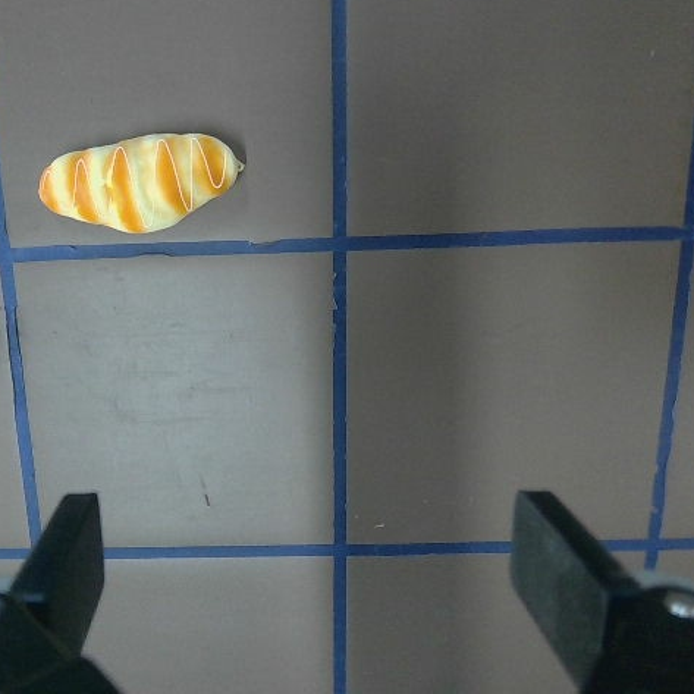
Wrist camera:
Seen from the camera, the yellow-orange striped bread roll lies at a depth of 442 mm.
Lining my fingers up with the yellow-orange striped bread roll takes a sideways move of 97 mm to the left.
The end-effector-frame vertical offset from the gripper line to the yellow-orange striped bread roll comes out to 76 mm up.
